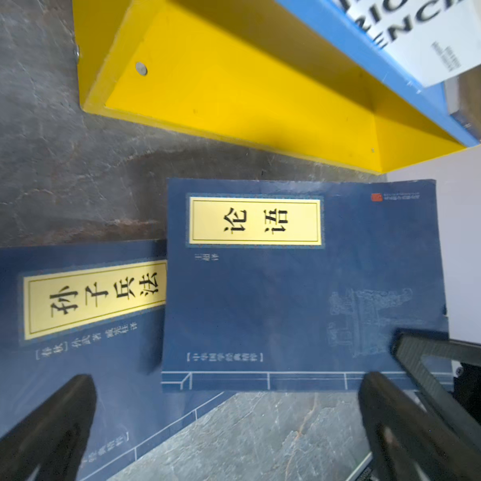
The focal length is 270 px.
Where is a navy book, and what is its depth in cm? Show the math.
Pixel: (306, 266)
Endpoints: (169, 284), (443, 286)
Size in the image = sqrt((443 - 169)**2 + (286 - 284)**2) = 274 px
Physical size ~ 17.9 cm
Distance from the camera = focal length * physical size / size in the image = 270 * 17.9 / 274 = 17.6 cm
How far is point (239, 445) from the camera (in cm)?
24.2
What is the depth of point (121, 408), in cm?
15.8
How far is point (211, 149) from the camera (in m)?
0.263
